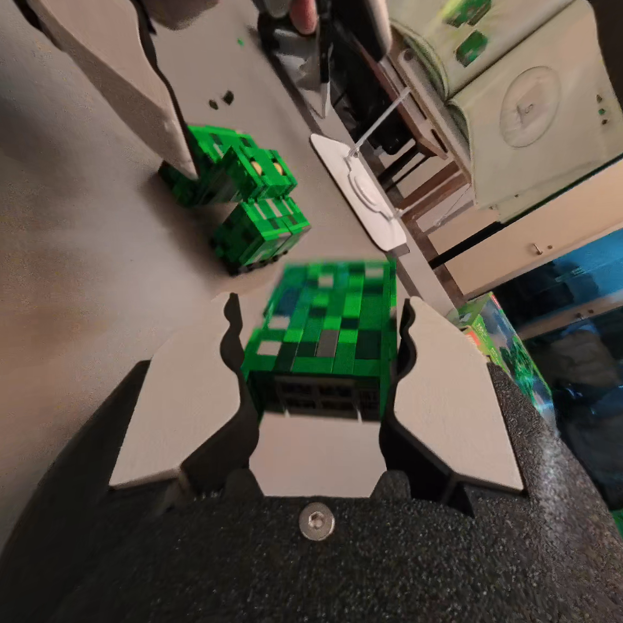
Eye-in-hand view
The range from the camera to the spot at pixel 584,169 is 40.6 cm.
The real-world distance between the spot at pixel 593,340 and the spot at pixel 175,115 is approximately 384.4 cm.
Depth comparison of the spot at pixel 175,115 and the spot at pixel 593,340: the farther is the spot at pixel 593,340.
